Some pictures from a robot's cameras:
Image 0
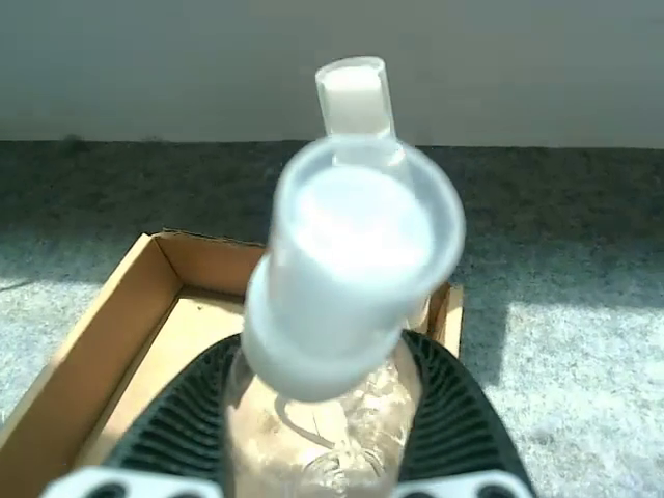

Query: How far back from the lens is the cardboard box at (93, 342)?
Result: ~198 millimetres
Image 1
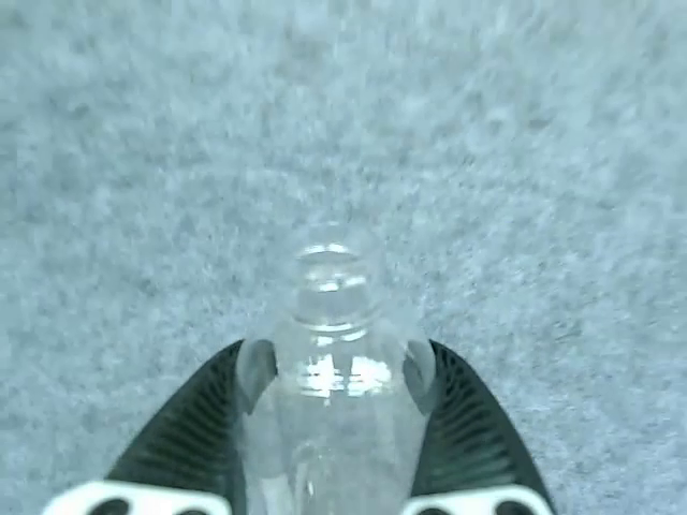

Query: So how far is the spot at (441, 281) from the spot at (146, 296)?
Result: ~103 millimetres
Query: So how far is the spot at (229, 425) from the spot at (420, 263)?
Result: ~96 millimetres
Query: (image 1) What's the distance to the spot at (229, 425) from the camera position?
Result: ~93 millimetres
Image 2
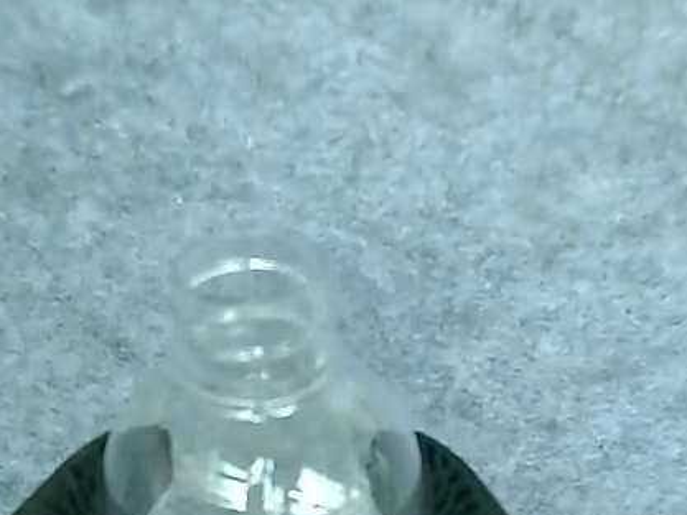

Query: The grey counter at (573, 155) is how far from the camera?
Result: ~151 millimetres
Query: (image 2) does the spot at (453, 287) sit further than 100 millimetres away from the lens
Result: yes
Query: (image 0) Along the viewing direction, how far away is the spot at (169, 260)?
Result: ~239 millimetres
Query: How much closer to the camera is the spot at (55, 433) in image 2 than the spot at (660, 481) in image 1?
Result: 28 millimetres
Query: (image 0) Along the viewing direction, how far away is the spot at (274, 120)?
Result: ~322 millimetres
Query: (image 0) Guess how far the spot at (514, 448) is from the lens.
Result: ~84 millimetres
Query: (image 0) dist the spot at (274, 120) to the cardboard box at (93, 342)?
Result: ~187 millimetres
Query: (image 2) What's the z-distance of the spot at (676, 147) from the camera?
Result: ~150 millimetres
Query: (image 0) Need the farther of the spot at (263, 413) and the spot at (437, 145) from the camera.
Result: the spot at (437, 145)
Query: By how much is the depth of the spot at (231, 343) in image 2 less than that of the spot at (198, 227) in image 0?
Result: 133 millimetres
